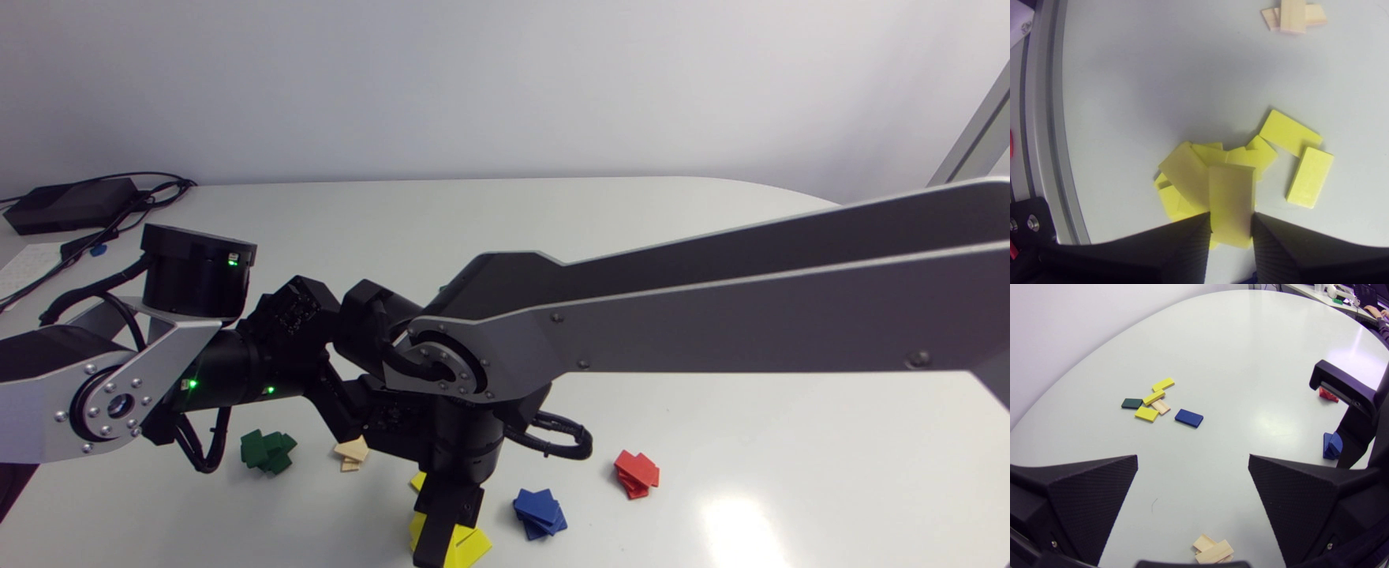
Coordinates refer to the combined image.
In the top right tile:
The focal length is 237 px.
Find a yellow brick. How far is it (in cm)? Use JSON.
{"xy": [1229, 194], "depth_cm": 12.3}
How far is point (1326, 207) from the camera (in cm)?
16.6
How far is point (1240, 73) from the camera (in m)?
0.165
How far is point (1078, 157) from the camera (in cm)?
17.5
